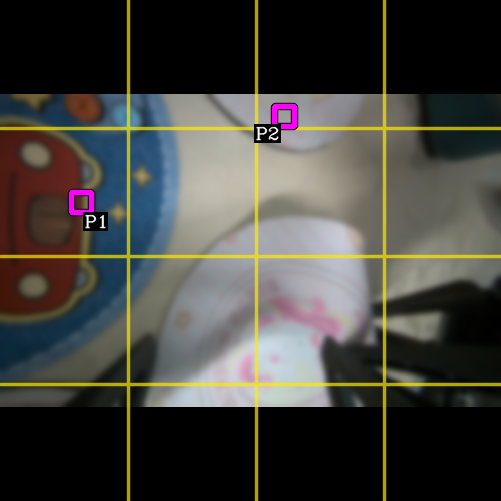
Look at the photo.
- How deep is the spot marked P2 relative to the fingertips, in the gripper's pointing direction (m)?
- 0.08 m
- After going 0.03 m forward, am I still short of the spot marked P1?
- no
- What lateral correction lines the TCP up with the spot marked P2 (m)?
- right by 0.03 m
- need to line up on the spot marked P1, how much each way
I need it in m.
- left by 0.07 m, then up by 0.07 m
